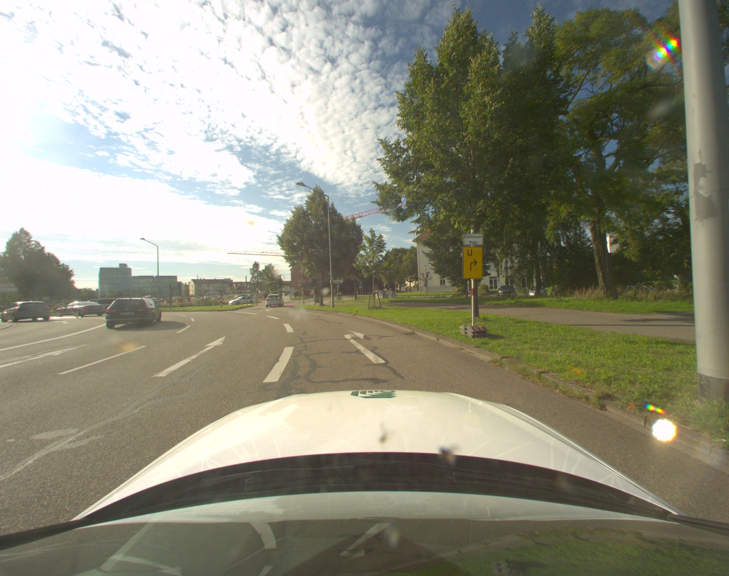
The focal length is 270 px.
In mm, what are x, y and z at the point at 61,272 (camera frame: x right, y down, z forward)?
(-56498, -2578, 50033)

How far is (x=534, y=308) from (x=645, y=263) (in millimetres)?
15744

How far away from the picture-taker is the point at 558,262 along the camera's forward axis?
886 inches

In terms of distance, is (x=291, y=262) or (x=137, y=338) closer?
(x=137, y=338)

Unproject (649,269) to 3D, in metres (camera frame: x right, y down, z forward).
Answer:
(21.39, -1.27, 20.83)

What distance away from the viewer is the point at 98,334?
11331mm

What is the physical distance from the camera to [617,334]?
712 centimetres

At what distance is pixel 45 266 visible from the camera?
47539 mm

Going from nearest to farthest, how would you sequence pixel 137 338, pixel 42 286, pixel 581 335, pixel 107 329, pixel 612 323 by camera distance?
pixel 581 335, pixel 612 323, pixel 137 338, pixel 107 329, pixel 42 286

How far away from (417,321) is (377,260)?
8675 mm

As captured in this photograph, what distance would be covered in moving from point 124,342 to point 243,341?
4.15 metres

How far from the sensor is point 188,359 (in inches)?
251

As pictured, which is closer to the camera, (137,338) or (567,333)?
(567,333)

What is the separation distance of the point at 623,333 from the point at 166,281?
41.3 m

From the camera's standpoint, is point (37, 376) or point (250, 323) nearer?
point (37, 376)

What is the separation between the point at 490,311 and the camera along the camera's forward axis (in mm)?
14504

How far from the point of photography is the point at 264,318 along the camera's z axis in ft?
53.5

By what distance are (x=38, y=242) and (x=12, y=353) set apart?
2573 inches

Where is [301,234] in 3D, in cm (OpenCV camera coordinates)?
(-671, -509, 2687)

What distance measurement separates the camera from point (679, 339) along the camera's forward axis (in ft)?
21.9

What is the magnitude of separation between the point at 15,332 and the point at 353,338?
55.3 feet

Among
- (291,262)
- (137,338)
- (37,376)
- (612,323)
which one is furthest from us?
(291,262)

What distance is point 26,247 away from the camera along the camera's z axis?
47912 mm
